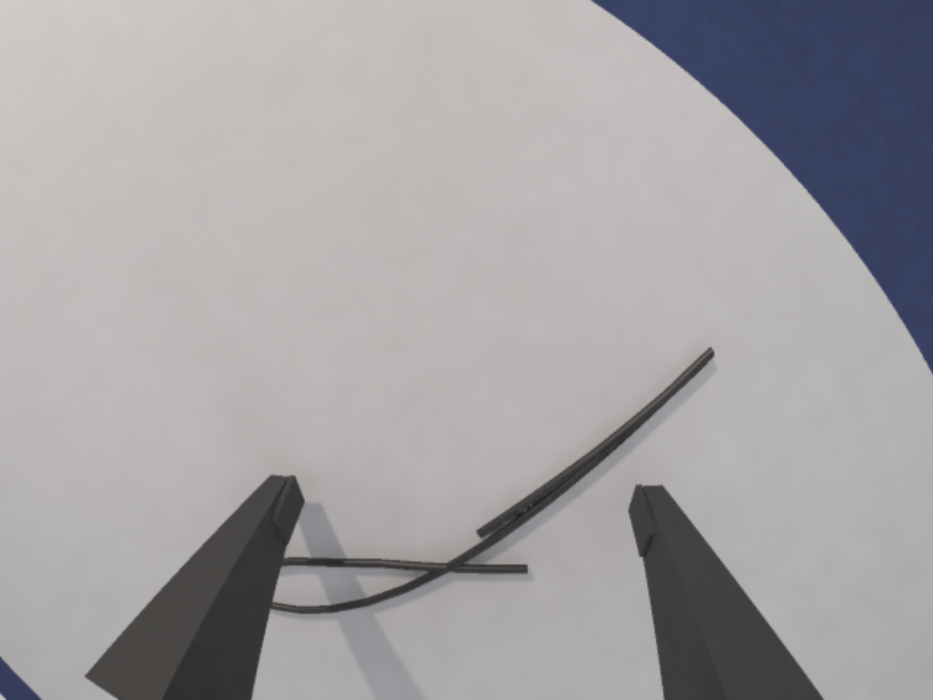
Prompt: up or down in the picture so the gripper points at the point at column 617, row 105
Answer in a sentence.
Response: Go up.

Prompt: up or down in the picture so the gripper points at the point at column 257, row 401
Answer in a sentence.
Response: Go up.

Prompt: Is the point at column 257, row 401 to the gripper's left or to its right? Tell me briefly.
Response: Left, I think.

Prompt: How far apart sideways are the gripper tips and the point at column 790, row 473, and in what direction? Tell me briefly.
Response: Should be 11.5 cm to the right.

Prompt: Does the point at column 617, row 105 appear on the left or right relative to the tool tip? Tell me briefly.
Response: Hmm, right.

